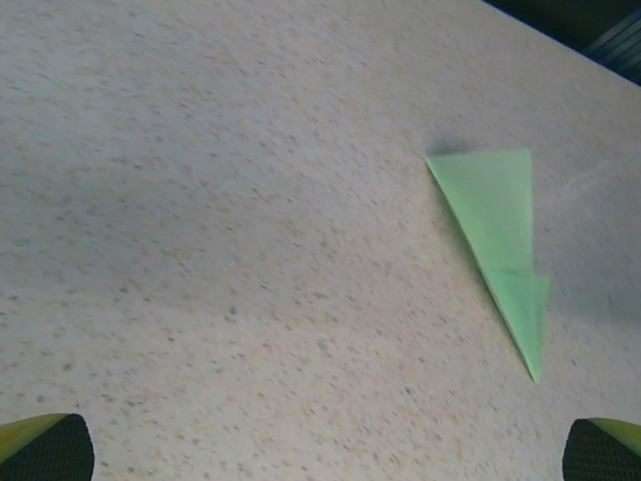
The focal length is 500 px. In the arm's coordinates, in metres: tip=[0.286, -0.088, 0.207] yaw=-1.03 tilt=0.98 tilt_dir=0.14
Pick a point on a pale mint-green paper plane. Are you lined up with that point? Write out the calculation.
Pale mint-green paper plane: pixel (486, 185)
Spot straight below the gripper: (135, 456)
Error right in the picture ≈ 0.244 m
Error up in the picture ≈ 0.214 m
Picture right, in the arm's axes = (cos(yaw), sin(yaw)) = (cos(-1.03), sin(-1.03)) = (0.515, -0.857)
Picture up, in the arm's axes = (-sin(yaw), cos(yaw)) = (0.857, 0.515)
Move = error right × picture right + error up × picture up = 0.244 × (0.515, -0.857) + 0.214 × (0.857, 0.515) = (0.309, -0.099) m
New position = tip + move = (0.286, -0.088) + (0.309, -0.099) = (0.595, -0.187) m
Length of the move = √(0.309² + (-0.099)²) = 0.324 m
Lined up (within 0.02 m)? 0.324 ≥ 0.02, so no
